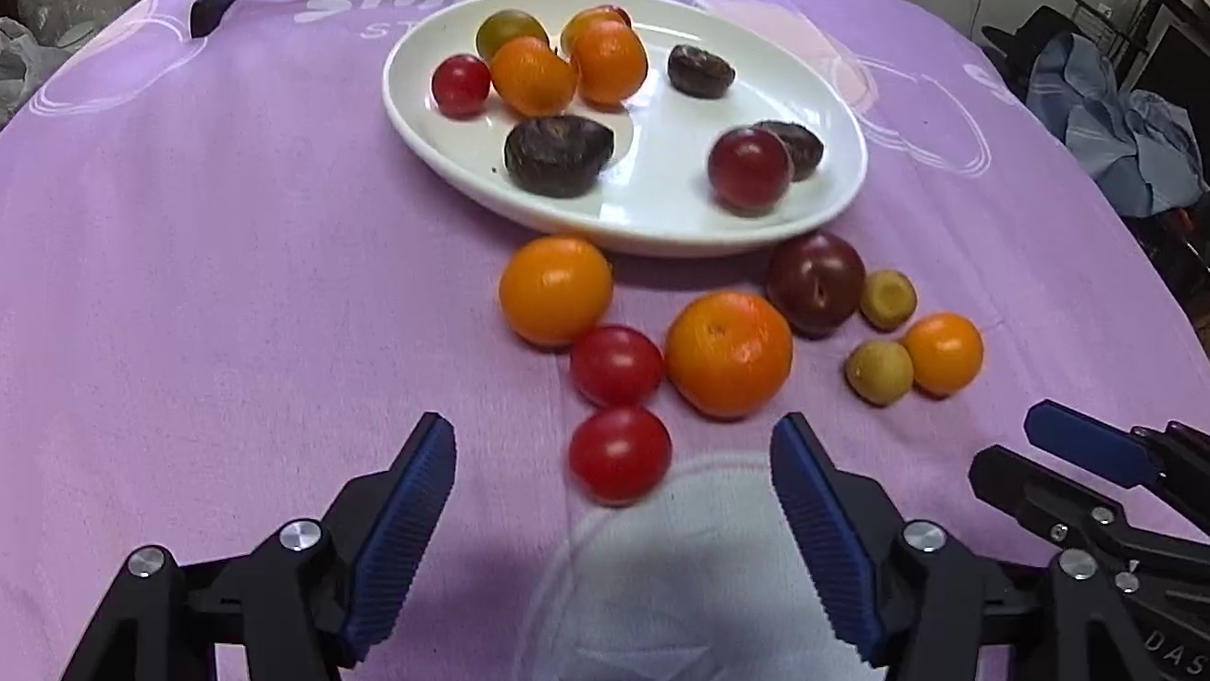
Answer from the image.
Does the red tomato @ (622, 446) stretch wider than 0.046m? (yes/no)
=> No.
Please tell me the depth of the red tomato @ (622, 446) as seen from the camera.
=> Around 0.158m.
Say the depth of the white plate.
=> Around 0.258m.
